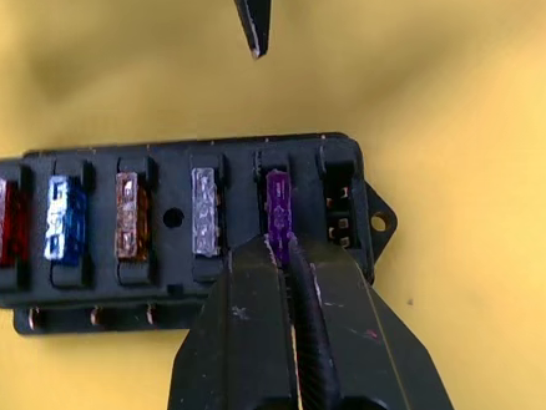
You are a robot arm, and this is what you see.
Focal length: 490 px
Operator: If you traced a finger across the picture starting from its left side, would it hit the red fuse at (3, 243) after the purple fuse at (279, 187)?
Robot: no
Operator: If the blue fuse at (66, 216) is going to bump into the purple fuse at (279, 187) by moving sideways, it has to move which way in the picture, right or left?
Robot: right
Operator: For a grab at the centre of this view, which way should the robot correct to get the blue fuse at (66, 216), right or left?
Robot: left
